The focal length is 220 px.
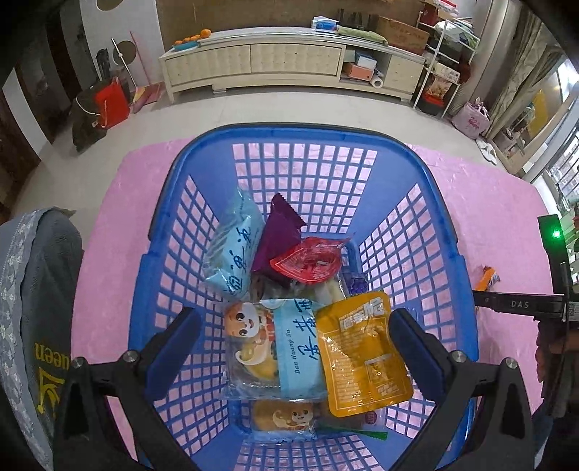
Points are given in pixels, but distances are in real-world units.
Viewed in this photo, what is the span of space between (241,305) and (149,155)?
0.318 meters

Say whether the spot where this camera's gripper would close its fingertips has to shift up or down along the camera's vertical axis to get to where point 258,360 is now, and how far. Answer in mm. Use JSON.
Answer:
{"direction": "down", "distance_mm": 46}

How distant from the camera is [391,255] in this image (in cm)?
16.9

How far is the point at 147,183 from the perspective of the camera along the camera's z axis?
0.270m

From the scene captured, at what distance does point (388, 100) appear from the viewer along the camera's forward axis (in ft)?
3.935

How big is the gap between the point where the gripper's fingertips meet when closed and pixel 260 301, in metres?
0.034

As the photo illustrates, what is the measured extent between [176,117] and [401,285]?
1369mm

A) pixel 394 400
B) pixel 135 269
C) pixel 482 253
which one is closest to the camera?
pixel 394 400

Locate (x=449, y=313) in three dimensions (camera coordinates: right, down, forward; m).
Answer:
(0.089, 0.040, 0.099)

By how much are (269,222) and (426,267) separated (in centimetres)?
12.7

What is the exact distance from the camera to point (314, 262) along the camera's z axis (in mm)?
179

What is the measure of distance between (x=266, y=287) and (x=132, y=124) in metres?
1.544

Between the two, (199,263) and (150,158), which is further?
(150,158)

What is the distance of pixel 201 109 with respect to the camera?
3.393 feet

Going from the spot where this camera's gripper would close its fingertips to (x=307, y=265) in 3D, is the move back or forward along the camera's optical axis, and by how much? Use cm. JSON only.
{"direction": "forward", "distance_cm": 4.7}

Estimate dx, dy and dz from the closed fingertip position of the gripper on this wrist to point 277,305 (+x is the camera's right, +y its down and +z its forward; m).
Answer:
(-0.010, 0.010, 0.022)

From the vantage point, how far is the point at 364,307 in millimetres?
151

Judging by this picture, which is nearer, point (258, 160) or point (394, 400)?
point (394, 400)

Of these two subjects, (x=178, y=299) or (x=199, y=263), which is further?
(x=199, y=263)

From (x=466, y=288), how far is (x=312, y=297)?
0.365 feet

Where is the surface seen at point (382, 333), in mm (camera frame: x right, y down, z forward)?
(61, 62, 135)

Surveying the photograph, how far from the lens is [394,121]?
108.3cm

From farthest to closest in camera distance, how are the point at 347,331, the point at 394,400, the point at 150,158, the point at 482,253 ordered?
1. the point at 150,158
2. the point at 482,253
3. the point at 347,331
4. the point at 394,400

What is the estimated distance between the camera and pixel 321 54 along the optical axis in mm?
934

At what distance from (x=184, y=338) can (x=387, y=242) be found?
0.164 m

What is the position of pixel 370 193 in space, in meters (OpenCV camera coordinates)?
(0.066, -0.043, 0.180)

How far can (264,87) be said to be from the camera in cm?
115.1
